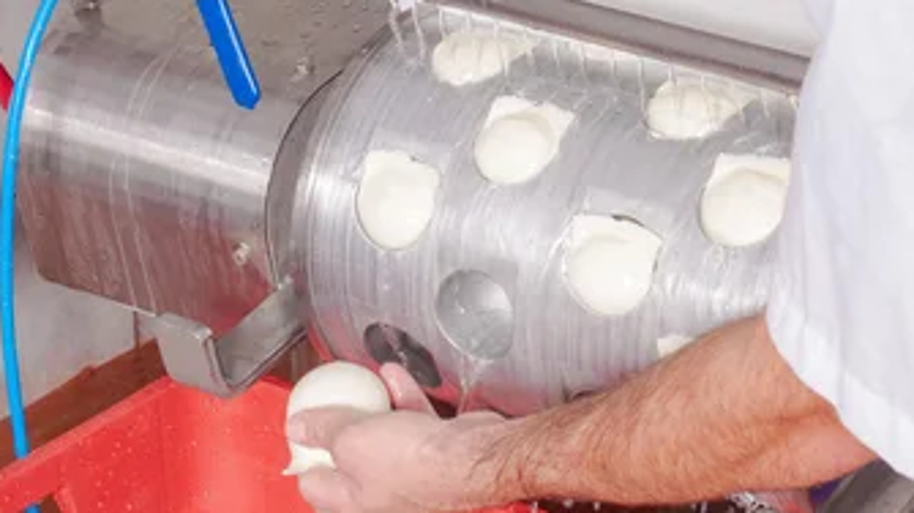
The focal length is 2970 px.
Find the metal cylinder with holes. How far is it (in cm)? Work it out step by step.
Position in the image: (511, 230)
Endpoints: (271, 214), (768, 241)
Size in pixels = √((768 − 271)² + (241 − 214)²) = 498 px
True size ≈ 33.9 cm
Depth = focal length × true size / size in pixels = 2970 × 33.9 / 498 = 202.2 cm
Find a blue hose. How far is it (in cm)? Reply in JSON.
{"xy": [12, 230], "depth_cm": 221.1}
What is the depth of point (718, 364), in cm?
176.9
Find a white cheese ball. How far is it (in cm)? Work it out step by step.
Position in the image: (694, 107)
Endpoints: (647, 118), (754, 94)
Size in pixels = √((754 − 647)² + (118 − 94)²) = 110 px
True size ≈ 7.3 cm
Depth = focal length × true size / size in pixels = 2970 × 7.3 / 110 = 197.1 cm
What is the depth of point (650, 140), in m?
1.992
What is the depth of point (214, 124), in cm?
206.4
